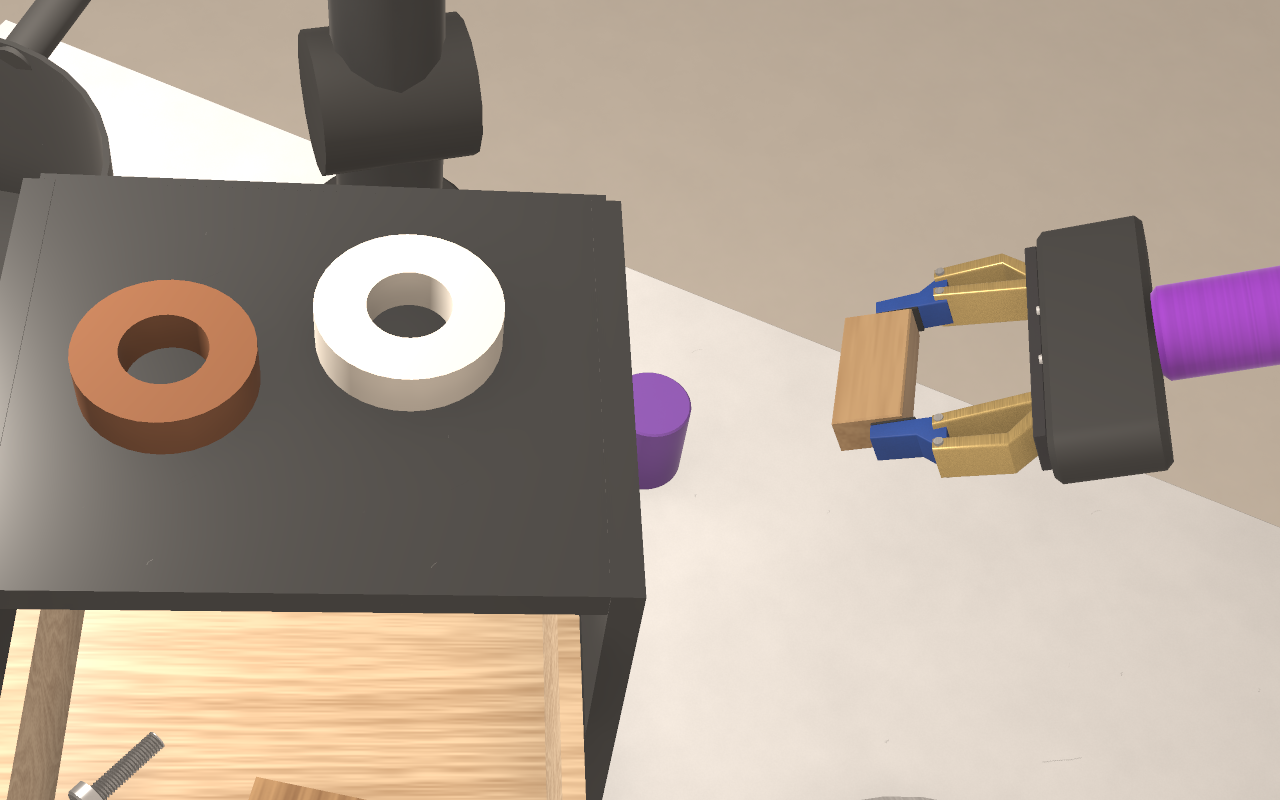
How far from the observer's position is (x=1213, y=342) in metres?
0.774

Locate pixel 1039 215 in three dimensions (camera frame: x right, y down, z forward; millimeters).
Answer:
(469, -217, 2044)

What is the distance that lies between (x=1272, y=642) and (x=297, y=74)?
1.462 meters

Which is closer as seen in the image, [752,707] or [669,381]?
[752,707]

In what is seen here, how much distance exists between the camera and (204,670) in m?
0.680

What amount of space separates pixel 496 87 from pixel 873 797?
141.0 centimetres

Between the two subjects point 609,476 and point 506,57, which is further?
point 506,57

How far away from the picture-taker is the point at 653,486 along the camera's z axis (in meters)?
0.899

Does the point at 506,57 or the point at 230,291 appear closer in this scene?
the point at 230,291

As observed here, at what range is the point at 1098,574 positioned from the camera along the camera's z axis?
900 millimetres

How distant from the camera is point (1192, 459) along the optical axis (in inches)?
72.66

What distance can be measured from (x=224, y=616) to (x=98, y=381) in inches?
5.02

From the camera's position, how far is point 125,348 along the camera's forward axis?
63.1cm

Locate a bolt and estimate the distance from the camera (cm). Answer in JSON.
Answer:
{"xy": [119, 771], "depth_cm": 64.0}

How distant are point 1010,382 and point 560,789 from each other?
53.64 inches

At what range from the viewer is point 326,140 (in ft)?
2.754

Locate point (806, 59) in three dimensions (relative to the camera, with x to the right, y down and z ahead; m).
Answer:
(0.207, -0.424, 2.166)

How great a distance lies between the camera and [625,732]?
0.816 meters
